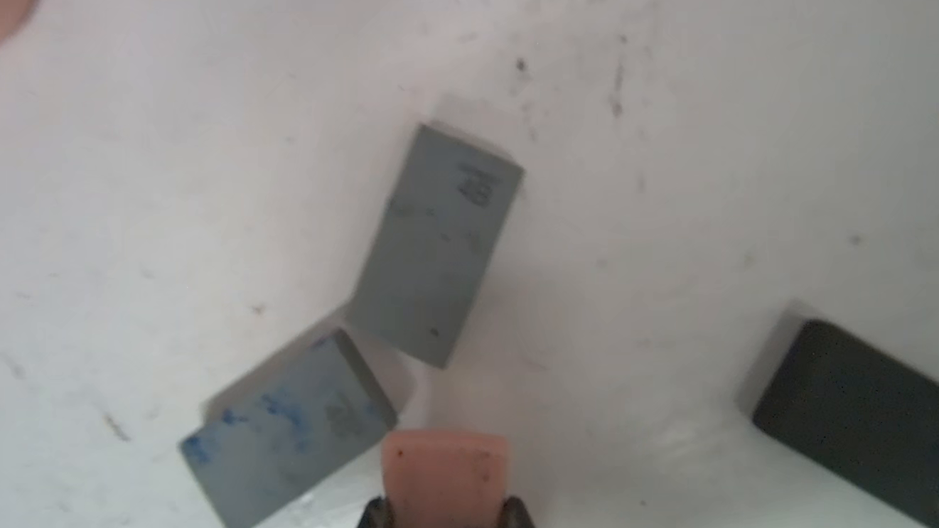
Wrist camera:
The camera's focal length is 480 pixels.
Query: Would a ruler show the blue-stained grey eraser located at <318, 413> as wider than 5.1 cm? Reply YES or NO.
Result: NO.
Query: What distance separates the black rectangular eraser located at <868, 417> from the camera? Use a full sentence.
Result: The range from the camera to the black rectangular eraser located at <868, 417> is 9.5 cm.
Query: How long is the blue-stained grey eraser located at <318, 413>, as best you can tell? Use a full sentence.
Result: Taking its longest dimension, the blue-stained grey eraser located at <318, 413> measures about 4.5 cm.
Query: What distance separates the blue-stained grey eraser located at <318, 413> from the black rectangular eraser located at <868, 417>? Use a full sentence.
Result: From the blue-stained grey eraser located at <318, 413> to the black rectangular eraser located at <868, 417> it is 11.3 cm.
